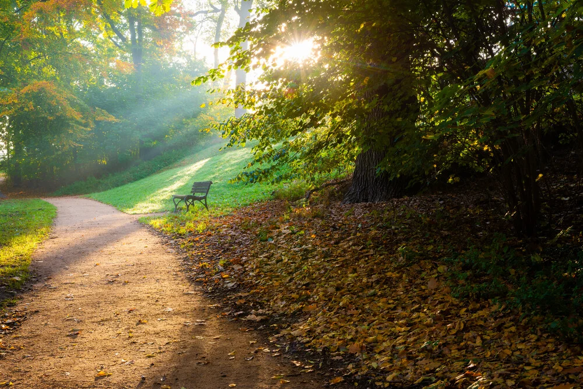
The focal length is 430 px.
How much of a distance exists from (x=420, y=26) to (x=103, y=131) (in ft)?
98.0

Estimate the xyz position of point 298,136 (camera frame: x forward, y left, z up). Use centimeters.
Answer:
(718, -11, 96)

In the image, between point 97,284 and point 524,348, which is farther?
point 97,284

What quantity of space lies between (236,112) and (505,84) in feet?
100

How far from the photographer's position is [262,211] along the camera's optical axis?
437 inches

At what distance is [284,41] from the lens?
504 cm

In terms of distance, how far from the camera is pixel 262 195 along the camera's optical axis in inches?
559

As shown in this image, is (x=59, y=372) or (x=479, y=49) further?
(x=479, y=49)

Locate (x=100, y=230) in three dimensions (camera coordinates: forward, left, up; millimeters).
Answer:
(11641, 5110, -967)

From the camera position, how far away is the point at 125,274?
288 inches

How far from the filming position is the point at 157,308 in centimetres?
573

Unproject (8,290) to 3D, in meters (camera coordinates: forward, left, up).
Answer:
(6.29, 4.09, -1.39)

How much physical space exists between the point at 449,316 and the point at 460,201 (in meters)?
3.75

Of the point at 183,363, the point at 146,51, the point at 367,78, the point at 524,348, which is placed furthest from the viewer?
the point at 146,51

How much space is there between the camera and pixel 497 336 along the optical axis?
382 centimetres

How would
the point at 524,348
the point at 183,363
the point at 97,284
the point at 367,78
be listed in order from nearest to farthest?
the point at 524,348 < the point at 183,363 < the point at 367,78 < the point at 97,284

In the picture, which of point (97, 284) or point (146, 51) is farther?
point (146, 51)

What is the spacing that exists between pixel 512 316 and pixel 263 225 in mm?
5844

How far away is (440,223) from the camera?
664 cm

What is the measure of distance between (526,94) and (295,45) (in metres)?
2.54

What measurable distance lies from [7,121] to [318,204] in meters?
24.8

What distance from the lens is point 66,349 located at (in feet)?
15.0

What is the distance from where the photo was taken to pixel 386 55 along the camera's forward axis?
5.43 meters
